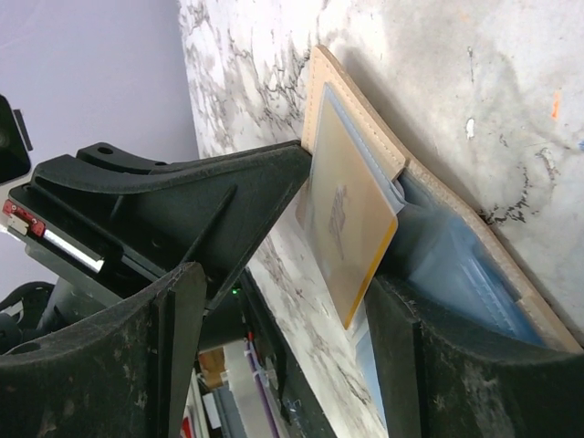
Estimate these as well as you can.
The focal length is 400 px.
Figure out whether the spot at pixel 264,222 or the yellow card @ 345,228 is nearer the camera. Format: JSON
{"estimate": "yellow card @ 345,228"}
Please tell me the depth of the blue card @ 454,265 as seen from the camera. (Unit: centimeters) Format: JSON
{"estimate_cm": 10.2}
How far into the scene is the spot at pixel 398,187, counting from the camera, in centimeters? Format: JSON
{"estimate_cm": 11.1}
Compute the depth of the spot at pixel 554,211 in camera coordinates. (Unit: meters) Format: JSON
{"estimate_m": 0.079}
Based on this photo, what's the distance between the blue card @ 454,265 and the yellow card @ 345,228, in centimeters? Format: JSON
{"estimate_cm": 4.7}
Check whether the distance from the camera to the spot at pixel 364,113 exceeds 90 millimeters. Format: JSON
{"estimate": true}
